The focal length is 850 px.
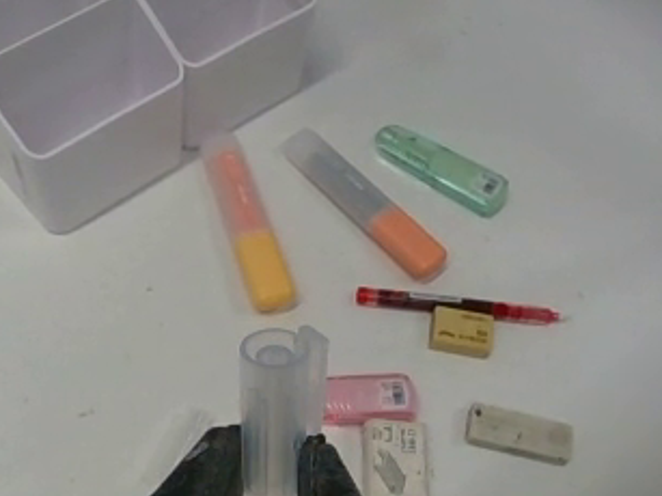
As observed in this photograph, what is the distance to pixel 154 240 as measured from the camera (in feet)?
1.545

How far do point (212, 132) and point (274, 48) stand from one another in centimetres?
6.0

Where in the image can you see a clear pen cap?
(274, 404)

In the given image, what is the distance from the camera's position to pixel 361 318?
1.524 feet

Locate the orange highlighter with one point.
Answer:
(249, 236)

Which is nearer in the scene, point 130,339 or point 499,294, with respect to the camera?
point 130,339

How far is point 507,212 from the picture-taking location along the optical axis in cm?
51.8

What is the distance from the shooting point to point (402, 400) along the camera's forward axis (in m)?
0.427

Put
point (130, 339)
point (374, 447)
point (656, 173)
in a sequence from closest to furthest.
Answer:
1. point (374, 447)
2. point (130, 339)
3. point (656, 173)

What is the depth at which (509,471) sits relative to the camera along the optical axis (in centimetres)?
42.9

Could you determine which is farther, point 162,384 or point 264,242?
point 264,242

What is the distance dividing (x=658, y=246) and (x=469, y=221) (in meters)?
0.119

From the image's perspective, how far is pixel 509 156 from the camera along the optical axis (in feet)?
1.780

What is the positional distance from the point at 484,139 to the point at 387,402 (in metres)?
0.201

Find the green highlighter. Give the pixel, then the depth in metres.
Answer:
(443, 169), 0.514 metres

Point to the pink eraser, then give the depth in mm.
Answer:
(371,397), 427 mm

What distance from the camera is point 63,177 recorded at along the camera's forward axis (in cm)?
42.8

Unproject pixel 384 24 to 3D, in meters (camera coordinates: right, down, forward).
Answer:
(0.035, -0.146, 0.586)

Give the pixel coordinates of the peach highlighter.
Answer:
(361, 208)

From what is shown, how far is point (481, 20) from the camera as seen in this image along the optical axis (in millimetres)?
603

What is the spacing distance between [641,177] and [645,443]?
0.181 m

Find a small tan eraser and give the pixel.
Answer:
(462,333)

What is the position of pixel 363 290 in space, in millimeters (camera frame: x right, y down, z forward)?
(18, 24, 468)
